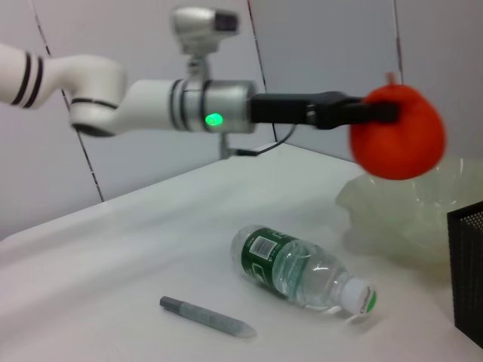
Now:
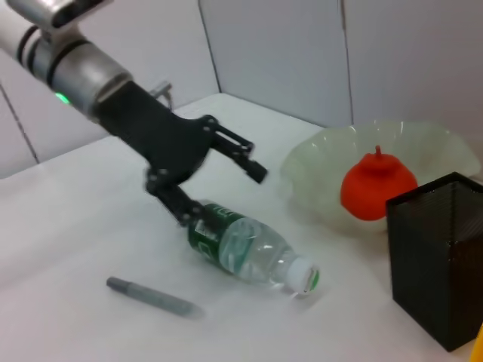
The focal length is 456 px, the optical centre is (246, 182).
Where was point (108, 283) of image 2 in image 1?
[161, 303]
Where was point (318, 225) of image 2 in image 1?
[374, 256]
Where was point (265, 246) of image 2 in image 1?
[320, 267]
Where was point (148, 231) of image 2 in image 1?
[202, 259]
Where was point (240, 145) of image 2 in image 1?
moved
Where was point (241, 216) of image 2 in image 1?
[294, 238]
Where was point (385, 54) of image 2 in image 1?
[442, 92]
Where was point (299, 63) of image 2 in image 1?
hidden
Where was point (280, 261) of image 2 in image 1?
[335, 282]
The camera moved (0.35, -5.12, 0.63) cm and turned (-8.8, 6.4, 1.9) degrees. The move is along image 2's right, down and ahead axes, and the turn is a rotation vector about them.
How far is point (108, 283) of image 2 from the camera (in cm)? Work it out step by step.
Same point in image 1: (161, 303)
Lens distortion: small
With the camera's turn undone = (161, 303) rotated by (8.8, -6.4, -1.9) degrees = (113, 236)
Parallax in y = 236 - 283 = -47 px
Pixels from centre = 236 - 182 = 54 px
Depth = (focal length · move down - pixels from centre · move ahead) / parallax = (456 · (-5.12) - 54 · 0.63) / (-47) = (-2334.72 - 34.02) / (-47) = -2368.74 / (-47) = 50.4 cm
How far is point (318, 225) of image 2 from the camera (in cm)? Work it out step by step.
Same point in image 1: (374, 256)
Lens distortion: small
With the camera's turn undone = (374, 256) rotated by (8.8, -6.4, -1.9) degrees = (320, 181)
Parallax in y = 181 - 225 = -44 px
Pixels from centre = 181 - 182 = -1 px
Depth = (focal length · move down - pixels from centre · move ahead) / parallax = (456 · (-5.12) - (-1) · 0.63) / (-44) = (-2334.72 - (-0.63)) / (-44) = -2334.09 / (-44) = 53.0 cm
